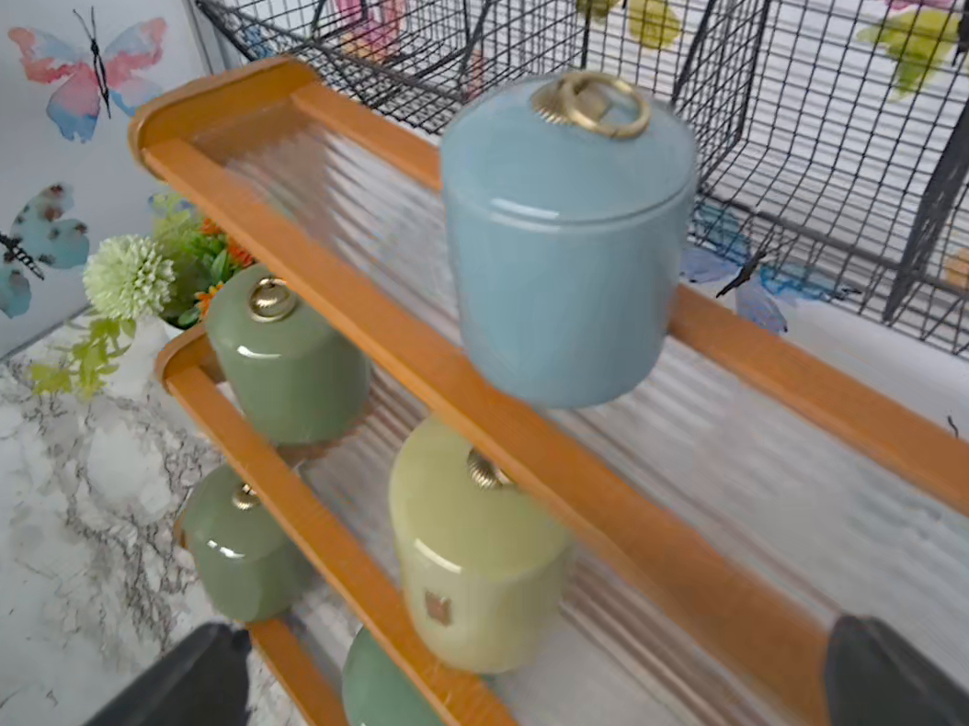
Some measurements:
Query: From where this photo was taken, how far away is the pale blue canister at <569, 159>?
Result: 16.1 centimetres
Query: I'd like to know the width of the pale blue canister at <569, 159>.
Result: 6.7 centimetres
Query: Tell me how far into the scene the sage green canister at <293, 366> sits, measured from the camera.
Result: 31.0 centimetres
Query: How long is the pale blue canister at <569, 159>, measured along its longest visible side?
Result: 9.4 centimetres
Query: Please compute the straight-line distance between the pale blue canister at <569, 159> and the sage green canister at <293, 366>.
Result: 20.6 centimetres
